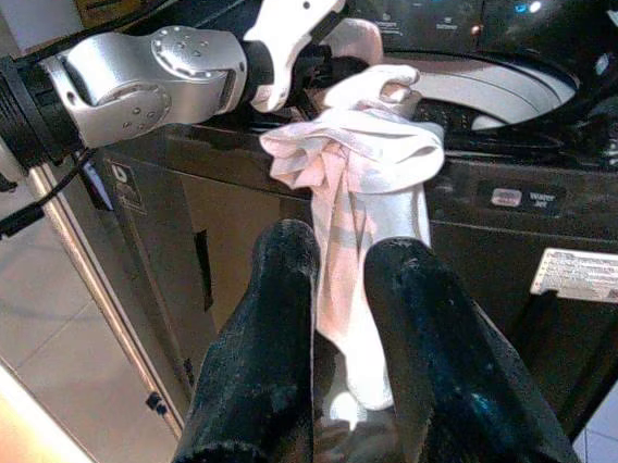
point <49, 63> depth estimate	9.8 in.
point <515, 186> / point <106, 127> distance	10.9 in.
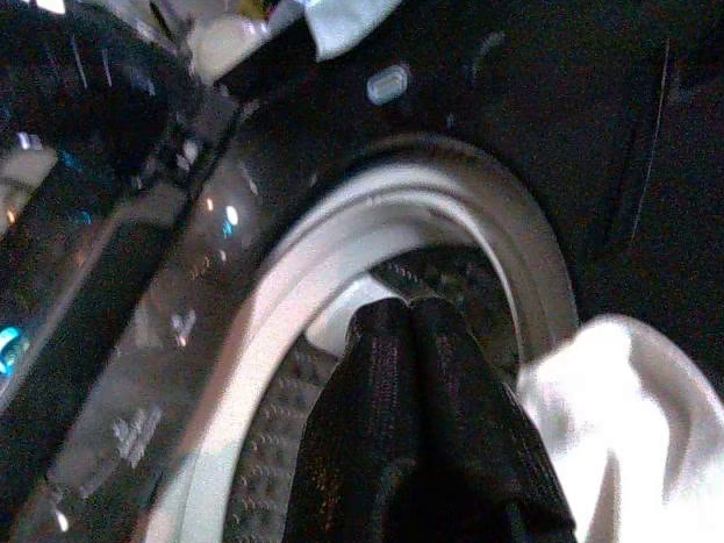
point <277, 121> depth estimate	16.4 in.
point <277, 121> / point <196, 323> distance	7.7 in.
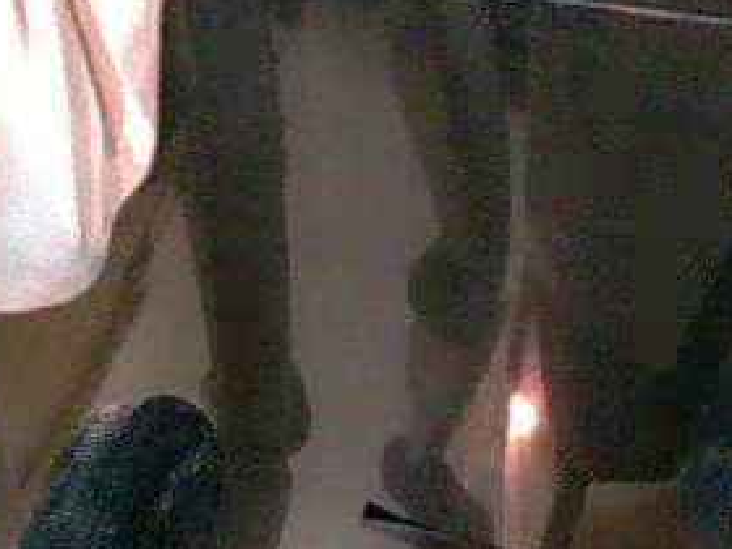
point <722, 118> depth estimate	13.4 in.
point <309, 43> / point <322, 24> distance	0.3 in.
